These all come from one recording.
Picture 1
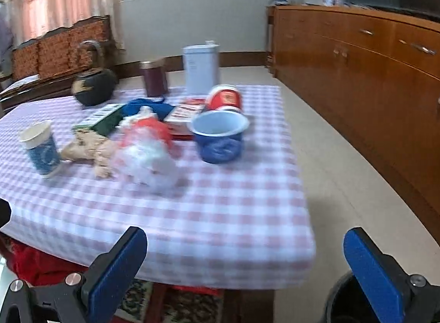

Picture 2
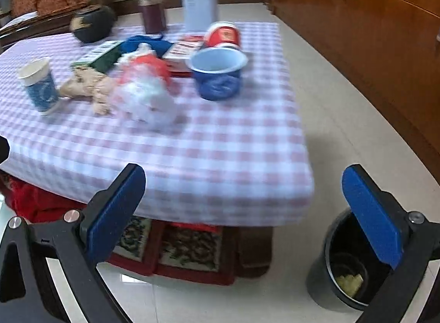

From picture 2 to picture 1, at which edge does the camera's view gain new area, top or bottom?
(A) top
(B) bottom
(A)
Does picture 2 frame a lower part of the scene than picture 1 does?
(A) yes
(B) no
(A)
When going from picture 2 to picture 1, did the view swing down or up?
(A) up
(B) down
(A)
